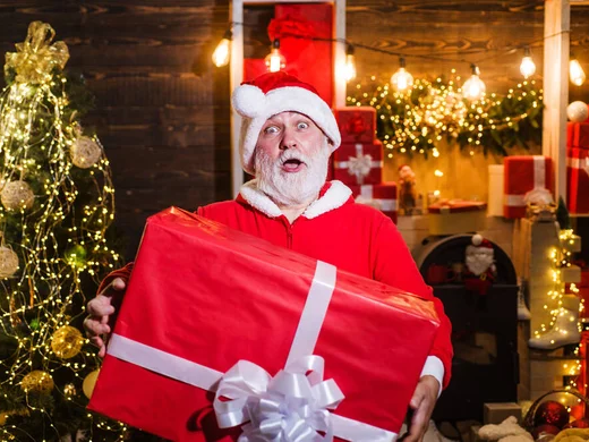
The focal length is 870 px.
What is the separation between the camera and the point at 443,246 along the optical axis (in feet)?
13.7

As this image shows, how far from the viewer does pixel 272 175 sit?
7.20 feet

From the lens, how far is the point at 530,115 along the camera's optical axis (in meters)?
4.49

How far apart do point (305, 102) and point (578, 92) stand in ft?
9.36

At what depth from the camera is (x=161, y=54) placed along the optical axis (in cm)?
457

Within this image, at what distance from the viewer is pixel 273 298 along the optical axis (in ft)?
5.50

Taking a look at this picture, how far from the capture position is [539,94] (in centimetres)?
454

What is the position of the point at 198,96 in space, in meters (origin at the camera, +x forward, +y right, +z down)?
(4.59, -0.51, -0.66)

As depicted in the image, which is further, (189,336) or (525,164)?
(525,164)

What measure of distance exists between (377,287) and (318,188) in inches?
21.6

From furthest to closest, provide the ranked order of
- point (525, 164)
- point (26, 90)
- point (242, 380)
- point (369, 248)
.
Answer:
point (525, 164)
point (26, 90)
point (369, 248)
point (242, 380)

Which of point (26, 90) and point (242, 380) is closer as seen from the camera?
point (242, 380)

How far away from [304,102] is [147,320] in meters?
0.81

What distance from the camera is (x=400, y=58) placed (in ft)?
14.0

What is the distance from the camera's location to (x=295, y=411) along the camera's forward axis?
1569mm

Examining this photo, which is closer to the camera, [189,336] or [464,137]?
[189,336]

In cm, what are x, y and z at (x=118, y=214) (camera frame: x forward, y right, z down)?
(466, -95, -3)

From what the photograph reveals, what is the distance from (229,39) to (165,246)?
8.70 ft

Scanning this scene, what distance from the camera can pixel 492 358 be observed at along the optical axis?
4228 millimetres

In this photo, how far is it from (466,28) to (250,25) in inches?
44.4

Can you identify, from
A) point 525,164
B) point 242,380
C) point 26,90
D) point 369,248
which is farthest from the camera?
point 525,164

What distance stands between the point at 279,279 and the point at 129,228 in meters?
3.11

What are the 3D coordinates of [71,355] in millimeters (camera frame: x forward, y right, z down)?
(3419, -878, 530)
